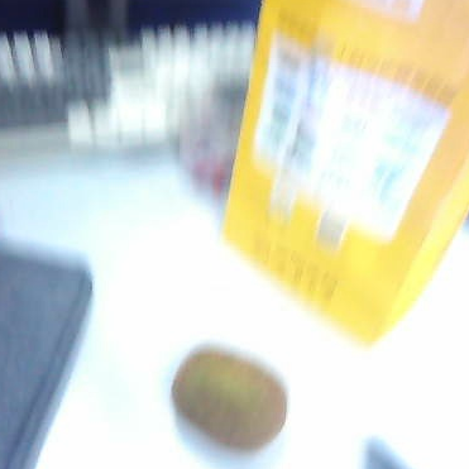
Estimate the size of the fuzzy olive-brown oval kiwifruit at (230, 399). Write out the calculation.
Physical span ~ 6.8 cm
Edges: (177, 373), (282, 425)
Span in pixels = sqrt((282 - 177)**2 + (425 - 373)**2) = 117 px
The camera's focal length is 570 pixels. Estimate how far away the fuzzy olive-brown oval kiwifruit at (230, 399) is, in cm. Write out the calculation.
Depth = focal length * physical span / span in pixels = 570 * 6.8 / 117 = 33.1 cm
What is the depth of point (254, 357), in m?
0.40
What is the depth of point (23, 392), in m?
0.34
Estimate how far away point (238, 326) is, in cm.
42.1
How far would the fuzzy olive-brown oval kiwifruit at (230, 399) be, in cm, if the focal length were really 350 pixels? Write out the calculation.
Depth = focal length * physical span / span in pixels = 350 * 6.8 / 117 = 20.3 cm
